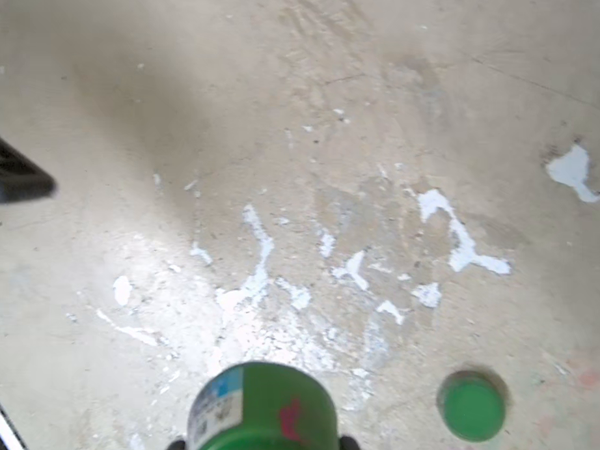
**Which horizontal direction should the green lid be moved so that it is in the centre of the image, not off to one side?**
Left.

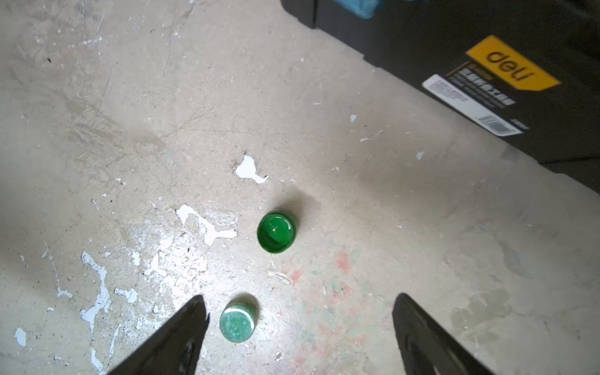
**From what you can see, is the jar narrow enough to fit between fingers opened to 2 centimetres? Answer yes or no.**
No.

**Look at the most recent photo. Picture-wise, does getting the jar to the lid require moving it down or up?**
Down.

